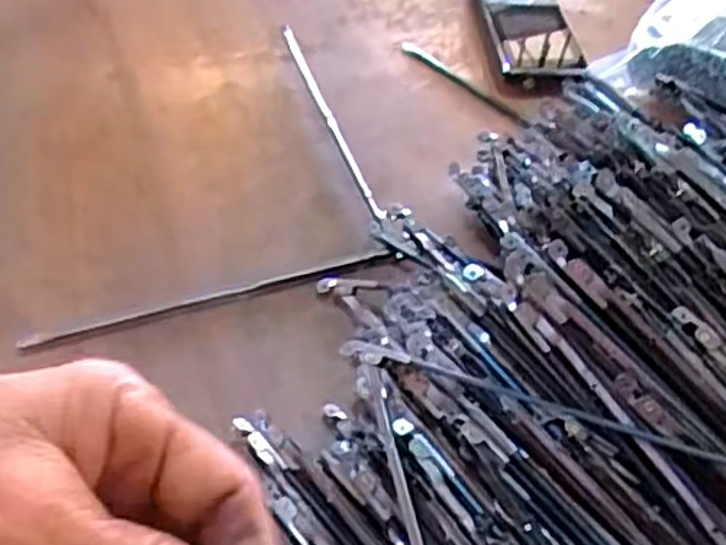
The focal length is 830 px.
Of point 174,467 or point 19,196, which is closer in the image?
point 174,467

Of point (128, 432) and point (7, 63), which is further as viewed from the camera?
point (7, 63)

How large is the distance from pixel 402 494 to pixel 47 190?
0.232 metres

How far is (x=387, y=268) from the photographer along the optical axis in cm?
37.9

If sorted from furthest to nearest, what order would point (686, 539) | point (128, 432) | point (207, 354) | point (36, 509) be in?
point (207, 354) > point (686, 539) > point (128, 432) > point (36, 509)

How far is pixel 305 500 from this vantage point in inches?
11.66

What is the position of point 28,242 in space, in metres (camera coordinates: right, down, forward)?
(-0.151, -0.014, 0.383)

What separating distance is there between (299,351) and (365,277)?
0.148 feet

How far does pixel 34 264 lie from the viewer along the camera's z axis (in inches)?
14.90

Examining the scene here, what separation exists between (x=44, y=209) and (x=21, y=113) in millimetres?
77

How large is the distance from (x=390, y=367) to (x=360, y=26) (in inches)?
10.87

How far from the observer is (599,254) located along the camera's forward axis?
27.5 centimetres

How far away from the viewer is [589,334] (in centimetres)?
27.1

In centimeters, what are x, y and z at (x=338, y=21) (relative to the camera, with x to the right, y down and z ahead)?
(-1.5, -15.4, 50.7)

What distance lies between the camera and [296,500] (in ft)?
0.969

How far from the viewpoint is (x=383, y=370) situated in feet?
1.001

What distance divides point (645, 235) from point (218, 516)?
6.43 inches

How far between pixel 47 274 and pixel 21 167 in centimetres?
7.1

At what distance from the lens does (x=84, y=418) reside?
8.08 inches

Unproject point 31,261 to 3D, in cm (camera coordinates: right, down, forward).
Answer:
(-14.8, -0.5, 37.9)

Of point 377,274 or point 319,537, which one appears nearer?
point 319,537

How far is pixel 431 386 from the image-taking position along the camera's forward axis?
0.974ft

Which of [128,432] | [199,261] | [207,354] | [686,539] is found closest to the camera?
[128,432]
